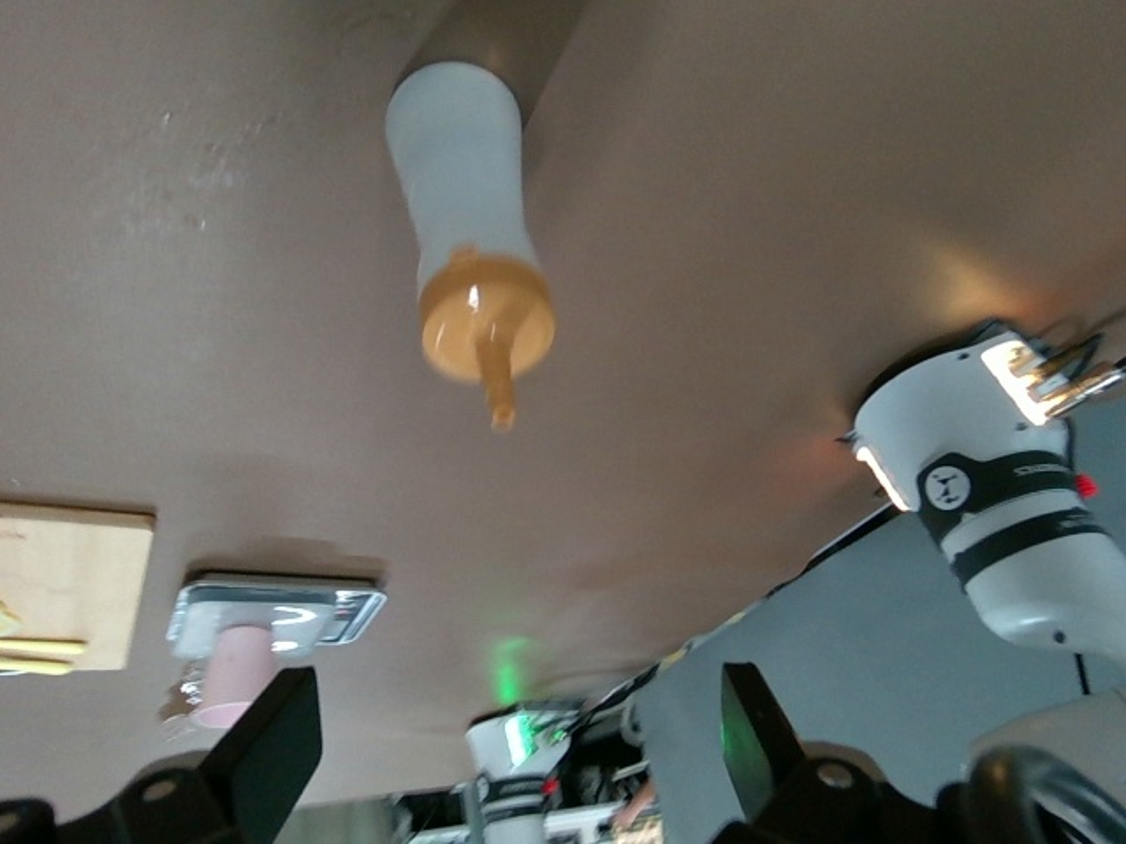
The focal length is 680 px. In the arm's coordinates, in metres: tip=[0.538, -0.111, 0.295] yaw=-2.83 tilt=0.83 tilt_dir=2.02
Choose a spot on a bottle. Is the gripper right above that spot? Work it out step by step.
Bottle: pixel (460, 211)
Where the gripper would land: (447, 103)
Error right in the image ≈ -0.001 m
Error up in the image ≈ -0.009 m
Image right, in the arm's axes = (cos(yaw), sin(yaw)) = (cos(-2.83), sin(-2.83)) = (-0.952, -0.307)
Image up, in the arm's axes = (-sin(yaw), cos(yaw)) = (0.307, -0.952)
Move = error right × image right + error up × image up = -0.001 × (-0.952, -0.307) + (-0.009) × (0.307, -0.952) = (-0.002, 0.009) m
Goal = tip + move = (0.538, -0.111) + (-0.002, 0.009) = (0.536, -0.102) m
Distance to move = √((-0.002)² + 0.009²) = 0.009 m
Lined up (within 0.02 m)? 0.009 < 0.02, so yes
